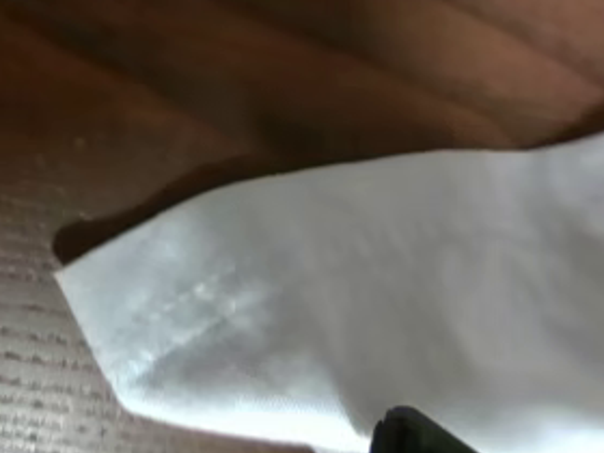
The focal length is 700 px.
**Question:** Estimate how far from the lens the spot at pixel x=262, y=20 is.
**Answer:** approx. 11.6 cm

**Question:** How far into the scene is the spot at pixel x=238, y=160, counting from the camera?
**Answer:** approx. 12.1 cm

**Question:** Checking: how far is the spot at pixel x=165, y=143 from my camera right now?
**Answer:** approx. 11.5 cm

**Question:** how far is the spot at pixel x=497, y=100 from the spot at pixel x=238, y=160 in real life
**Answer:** approx. 5.1 cm

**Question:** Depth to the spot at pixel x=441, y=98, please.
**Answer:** approx. 13.4 cm

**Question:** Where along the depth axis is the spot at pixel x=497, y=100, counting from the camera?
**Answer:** approx. 13.8 cm

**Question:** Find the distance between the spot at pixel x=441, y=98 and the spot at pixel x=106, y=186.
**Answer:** approx. 6.3 cm

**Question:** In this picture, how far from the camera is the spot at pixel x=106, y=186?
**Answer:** approx. 11.3 cm

